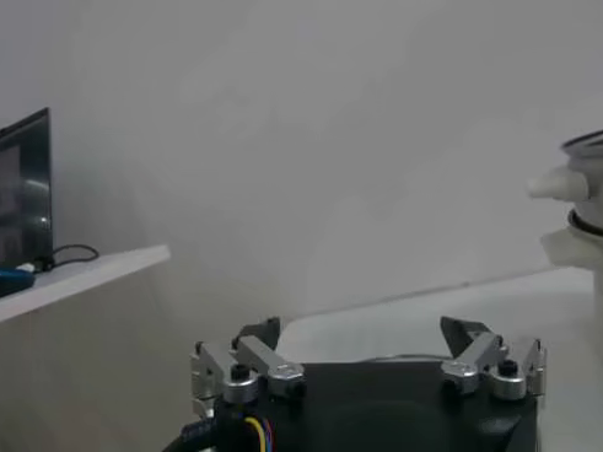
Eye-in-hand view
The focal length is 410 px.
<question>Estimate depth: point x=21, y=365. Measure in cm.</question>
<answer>97.4 cm.</answer>
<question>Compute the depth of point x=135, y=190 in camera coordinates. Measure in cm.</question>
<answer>81.4 cm.</answer>
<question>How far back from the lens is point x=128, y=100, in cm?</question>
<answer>78.5 cm.</answer>
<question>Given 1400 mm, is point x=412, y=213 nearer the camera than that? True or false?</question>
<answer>True.</answer>
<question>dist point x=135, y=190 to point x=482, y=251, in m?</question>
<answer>0.652 m.</answer>
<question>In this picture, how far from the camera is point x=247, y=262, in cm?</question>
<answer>77.9 cm.</answer>
